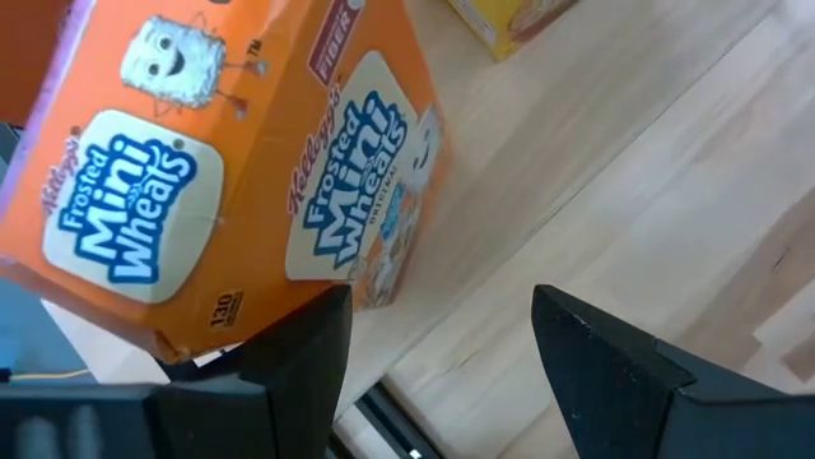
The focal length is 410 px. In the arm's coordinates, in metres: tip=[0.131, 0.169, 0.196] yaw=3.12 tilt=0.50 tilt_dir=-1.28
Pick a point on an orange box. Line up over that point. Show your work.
Orange box: at (227, 167)
Spot straight below the gripper: (460, 297)
Gap right in the picture ≈ -0.030 m
Gap up in the picture ≈ 0.023 m
Picture right, in the arm's axes = (cos(yaw), sin(yaw)) = (cos(3.12), sin(3.12)) = (-1.000, 0.022)
Picture up, in the arm's axes = (-sin(yaw), cos(yaw)) = (-0.022, -1.000)
Move = gap right × picture right + gap up × picture up = -0.030 × (-1.000, 0.022) + 0.023 × (-0.022, -1.000) = (0.029, -0.024) m
New position = tip + move = (0.131, 0.169) + (0.029, -0.024) = (0.160, 0.145) m
Distance to move = √(0.029² + (-0.024)²) = 0.038 m
Already lined up (within 0.02 m)? 0.038 ≥ 0.02, so no
